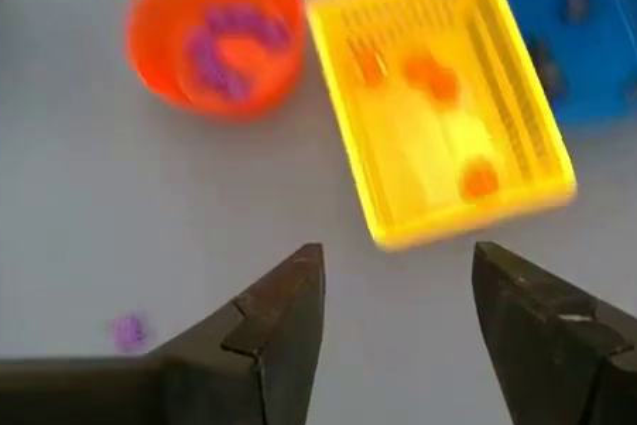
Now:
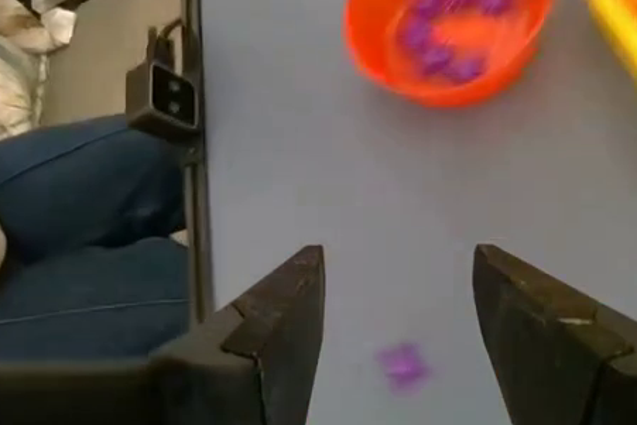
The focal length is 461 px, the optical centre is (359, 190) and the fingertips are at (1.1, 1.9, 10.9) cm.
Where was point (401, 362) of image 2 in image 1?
[130, 330]
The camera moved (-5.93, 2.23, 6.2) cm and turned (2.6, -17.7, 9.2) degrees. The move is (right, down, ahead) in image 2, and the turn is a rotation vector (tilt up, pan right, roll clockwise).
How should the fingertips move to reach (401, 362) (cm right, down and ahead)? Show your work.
Match in image 1: (130, 330)
Lens distortion: small
Corrected for the turn = (130, 330) rotated by (-2.6, 17.7, -9.2) degrees = (310, 361)
Parallax in x = 310 - 401 = -91 px
Pixels from centre = 310 - 359 = -49 px
Depth = (focal length * move right - pixels from centre * move ahead) / parallax = (461 * (-5.93) - (-49) * 6.2) / (-91) = (-2733.73 - (-303.8)) / (-91) = -2429.93 / (-91) = 26.7 cm
Right of the camera = (x - centre x) * depth / focal length = (401 - 359) * 26.7 / 461 = 2.4 cm
Down from the camera = (y - centre y) * depth / focal length = (362 - 190) * 26.7 / 461 = 10.0 cm
Offset = (right, down, depth) - fingertips = (2.4, 10.0, 26.7) - (1.1, 1.9, 10.9) = (1.3, 8.1, 15.8) cm
Would closing now pinch that exact spot? no
